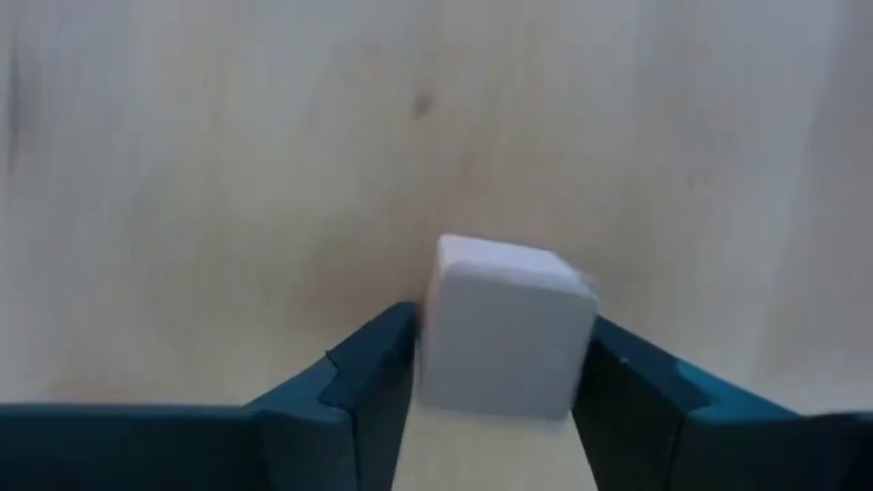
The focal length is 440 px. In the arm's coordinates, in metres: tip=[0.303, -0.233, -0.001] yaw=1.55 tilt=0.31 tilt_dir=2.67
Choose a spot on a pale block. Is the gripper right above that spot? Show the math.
Pale block: at (504, 328)
Spot straight below the gripper: (481, 327)
Gap right in the image ≈ -0.001 m
Gap up in the image ≈ 0.006 m
Image right, in the arm's axes = (cos(yaw), sin(yaw)) = (cos(1.55), sin(1.55)) = (0.021, 1.000)
Image up, in the arm's axes = (-sin(yaw), cos(yaw)) = (-1.000, 0.021)
Move = gap right × image right + gap up × image up = -0.001 × (0.021, 1.000) + 0.006 × (-1.000, 0.021) = (-0.006, -0.001) m
Target = tip + move = (0.303, -0.233) + (-0.006, -0.001) = (0.297, -0.234) m
Distance to move = √((-0.006)² + (-0.001)²) = 0.006 m
Lined up (within 0.02 m)? 0.006 < 0.02, so yes
